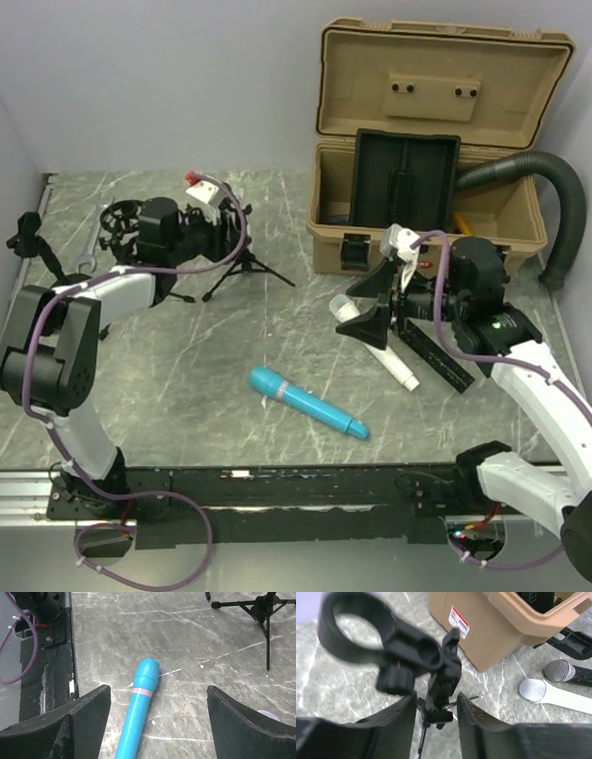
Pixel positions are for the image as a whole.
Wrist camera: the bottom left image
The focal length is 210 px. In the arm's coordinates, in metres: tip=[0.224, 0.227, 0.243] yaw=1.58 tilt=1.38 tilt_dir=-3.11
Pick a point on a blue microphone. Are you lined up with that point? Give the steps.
Blue microphone: pixel (138, 713)
Spot straight below the gripper: (181, 741)
Gap right in the image ≈ -0.068 m
Gap up in the image ≈ 0.042 m
Image right, in the arm's axes = (cos(yaw), sin(yaw)) = (cos(1.58), sin(1.58)) = (-0.009, 1.000)
Image up, in the arm's axes = (-sin(yaw), cos(yaw)) = (-1.000, -0.009)
Move = gap right · image right + gap up · image up = -0.068 · (-0.009, 1.000) + 0.042 · (-1.000, -0.009) = (-0.041, -0.068) m
Target = tip + move = (0.224, 0.227) + (-0.041, -0.068) = (0.183, 0.159) m
Length of the move = √((-0.041)² + (-0.068)²) = 0.079 m
Lined up (within 0.02 m)? 0.079 ≥ 0.02, so no
